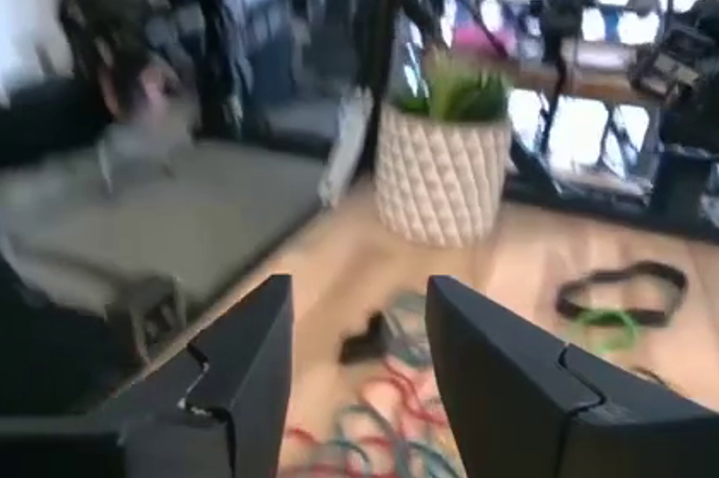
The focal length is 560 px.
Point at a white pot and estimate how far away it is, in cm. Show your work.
Pixel: (443, 161)
Opposite edges: (376, 171), (502, 185)
Apparent span = sqrt((502 - 376)**2 + (185 - 171)**2) = 127 px
Physical span ~ 12.5 cm
Distance = focal length * physical span / apparent span = 560 * 12.5 / 127 = 55.1 cm
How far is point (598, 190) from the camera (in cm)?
65.3
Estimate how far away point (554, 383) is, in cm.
6.6
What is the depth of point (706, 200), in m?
0.598
